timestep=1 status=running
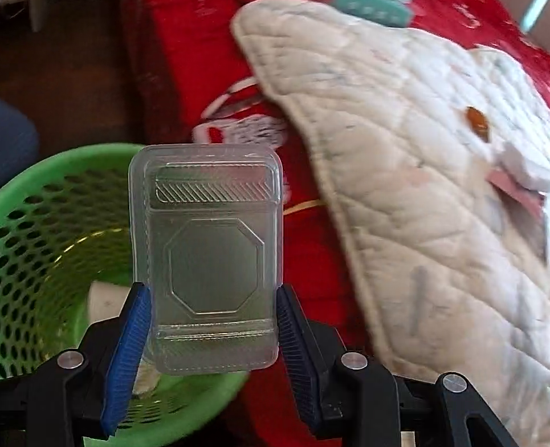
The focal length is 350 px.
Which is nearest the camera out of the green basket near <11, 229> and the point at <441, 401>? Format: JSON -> {"estimate": "point at <441, 401>"}
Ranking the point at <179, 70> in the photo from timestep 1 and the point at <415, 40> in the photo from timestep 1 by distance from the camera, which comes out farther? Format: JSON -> {"estimate": "point at <415, 40> in the photo from timestep 1"}
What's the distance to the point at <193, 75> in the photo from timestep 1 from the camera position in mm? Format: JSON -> {"estimate_mm": 397}
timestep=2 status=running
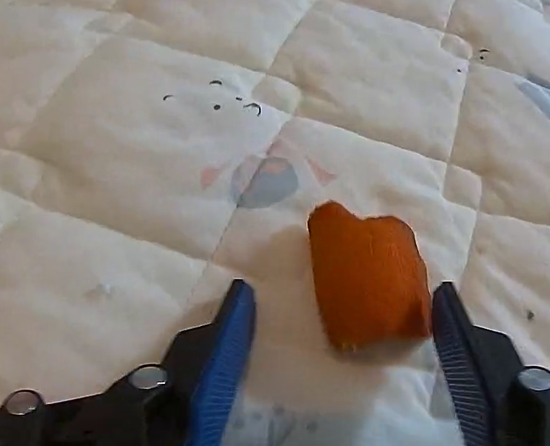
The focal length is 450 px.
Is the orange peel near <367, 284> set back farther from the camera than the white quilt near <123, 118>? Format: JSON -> {"estimate": false}
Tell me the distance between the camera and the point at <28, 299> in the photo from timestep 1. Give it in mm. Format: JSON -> {"estimate_mm": 315}
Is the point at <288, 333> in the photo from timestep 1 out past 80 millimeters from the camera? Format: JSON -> {"estimate": true}
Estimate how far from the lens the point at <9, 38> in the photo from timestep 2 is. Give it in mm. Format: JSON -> {"estimate_mm": 155}
